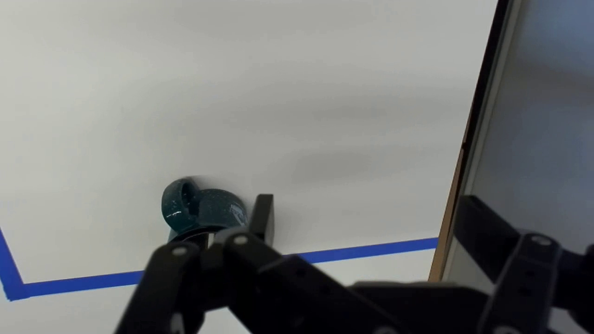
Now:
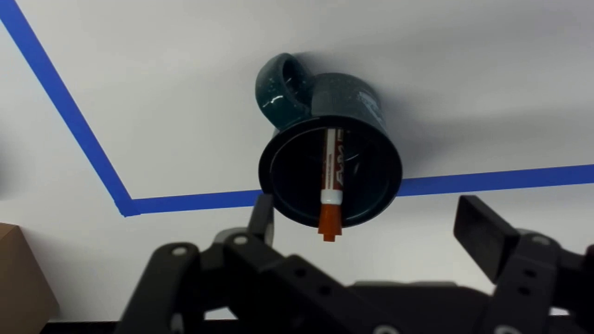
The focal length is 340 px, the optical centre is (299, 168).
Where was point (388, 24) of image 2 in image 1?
[250, 164]
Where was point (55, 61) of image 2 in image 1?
out of view
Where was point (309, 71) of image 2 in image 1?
[197, 187]
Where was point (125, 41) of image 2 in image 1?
[54, 160]
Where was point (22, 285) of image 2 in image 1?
out of view
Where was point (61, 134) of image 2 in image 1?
out of view
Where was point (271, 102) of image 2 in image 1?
[172, 214]
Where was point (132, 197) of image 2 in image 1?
[24, 282]
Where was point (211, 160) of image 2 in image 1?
[112, 247]
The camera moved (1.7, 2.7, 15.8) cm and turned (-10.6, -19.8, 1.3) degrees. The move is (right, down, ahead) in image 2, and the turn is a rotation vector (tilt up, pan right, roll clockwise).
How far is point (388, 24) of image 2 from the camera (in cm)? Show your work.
In image 1: (250, 164)
Lens distortion: small
With the camera's turn undone = (250, 164) rotated by (10.6, 19.8, -1.3) degrees = (369, 99)
Parallax in y = 99 - 24 = 75 px
Pixels from centre = 99 - 168 = -69 px
Depth = (focal length × move down - pixels from centre × move ahead) / parallax = (340 × 2.7 - (-69) × 15.8) / 75 = (918 - (-1090.2)) / 75 = 2008.2 / 75 = 26.8 cm
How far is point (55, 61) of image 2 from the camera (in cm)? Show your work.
In image 1: out of view, so can't triangulate
Estimated depth ≈ 31.1 cm
